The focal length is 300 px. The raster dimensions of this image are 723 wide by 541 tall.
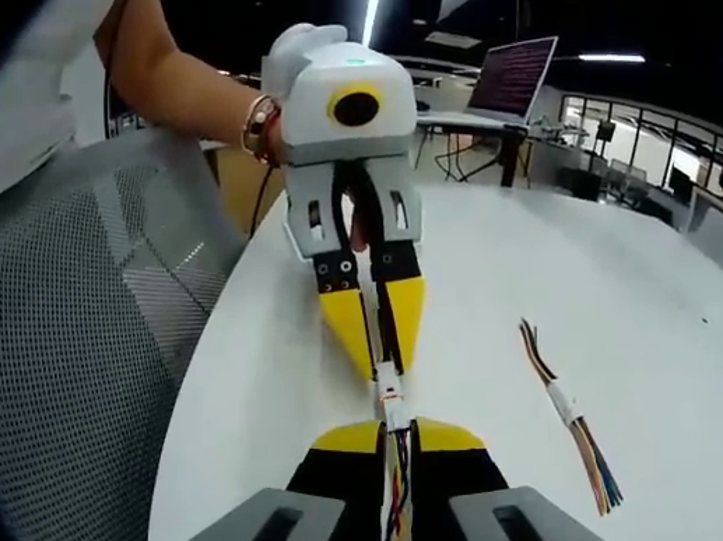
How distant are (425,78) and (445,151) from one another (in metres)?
5.21

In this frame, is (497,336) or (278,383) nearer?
(278,383)

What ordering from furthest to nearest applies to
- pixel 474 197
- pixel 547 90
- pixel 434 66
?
pixel 434 66
pixel 547 90
pixel 474 197

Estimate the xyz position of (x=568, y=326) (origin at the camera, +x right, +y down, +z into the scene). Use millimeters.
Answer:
(178, 46, 207)

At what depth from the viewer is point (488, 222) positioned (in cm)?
40.5

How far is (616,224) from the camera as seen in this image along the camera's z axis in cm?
48.3

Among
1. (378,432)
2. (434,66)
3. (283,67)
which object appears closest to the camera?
(378,432)

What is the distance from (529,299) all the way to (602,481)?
179mm

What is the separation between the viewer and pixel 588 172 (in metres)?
3.37

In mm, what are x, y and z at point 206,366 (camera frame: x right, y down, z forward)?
(-110, 64, 178)

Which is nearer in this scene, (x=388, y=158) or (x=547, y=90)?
(x=388, y=158)

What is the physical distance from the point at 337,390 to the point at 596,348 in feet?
0.69

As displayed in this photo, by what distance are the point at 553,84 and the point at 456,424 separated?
6257 mm

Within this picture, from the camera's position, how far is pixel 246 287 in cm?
26.0

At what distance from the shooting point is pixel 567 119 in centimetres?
394.6

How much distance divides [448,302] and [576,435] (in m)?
0.15

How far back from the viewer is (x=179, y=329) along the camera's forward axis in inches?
8.92

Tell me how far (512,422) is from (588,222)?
51.8 centimetres

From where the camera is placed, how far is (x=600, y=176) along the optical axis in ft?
10.81

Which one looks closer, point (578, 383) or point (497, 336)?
point (578, 383)

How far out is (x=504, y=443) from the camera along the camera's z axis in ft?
0.42

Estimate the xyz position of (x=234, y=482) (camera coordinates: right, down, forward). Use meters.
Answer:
(-0.069, 0.105, 0.112)

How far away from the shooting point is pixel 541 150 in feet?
11.86
